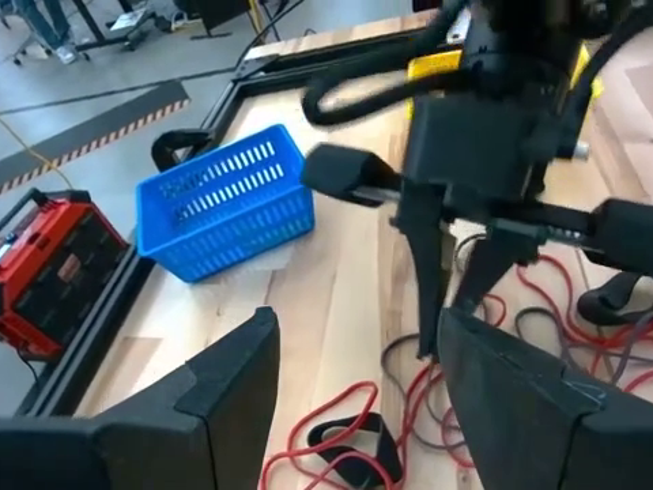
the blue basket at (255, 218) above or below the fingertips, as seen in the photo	Above.
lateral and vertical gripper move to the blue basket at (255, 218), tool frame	6 cm to the left and 4 cm down.
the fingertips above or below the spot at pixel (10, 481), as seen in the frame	Above.
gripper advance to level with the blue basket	25 cm.
